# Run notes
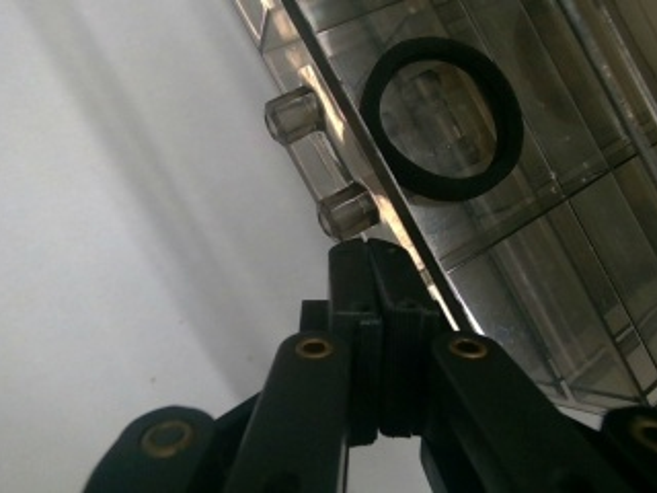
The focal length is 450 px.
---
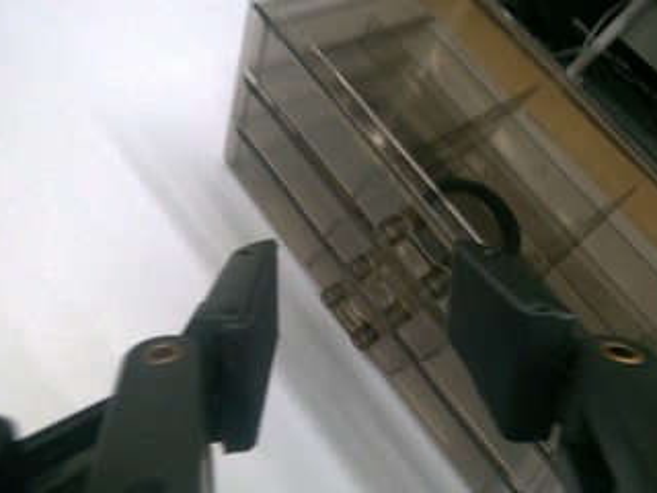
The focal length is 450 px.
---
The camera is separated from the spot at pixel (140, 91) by 265 millimetres.
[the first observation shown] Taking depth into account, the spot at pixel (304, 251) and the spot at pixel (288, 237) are 9 millimetres apart.
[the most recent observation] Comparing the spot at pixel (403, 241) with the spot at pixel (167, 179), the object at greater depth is the spot at pixel (167, 179).
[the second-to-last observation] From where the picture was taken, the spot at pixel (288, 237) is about 181 millimetres away.
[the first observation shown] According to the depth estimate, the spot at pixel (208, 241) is 172 millimetres from the camera.
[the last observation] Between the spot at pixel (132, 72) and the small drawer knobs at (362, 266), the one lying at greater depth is the spot at pixel (132, 72).
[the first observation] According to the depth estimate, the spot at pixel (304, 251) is 183 millimetres from the camera.
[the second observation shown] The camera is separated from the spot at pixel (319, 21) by 190 millimetres.
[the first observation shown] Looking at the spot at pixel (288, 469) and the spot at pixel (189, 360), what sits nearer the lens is the spot at pixel (288, 469).
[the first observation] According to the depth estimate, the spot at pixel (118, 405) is 154 millimetres from the camera.
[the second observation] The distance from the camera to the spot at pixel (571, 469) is 68 millimetres.
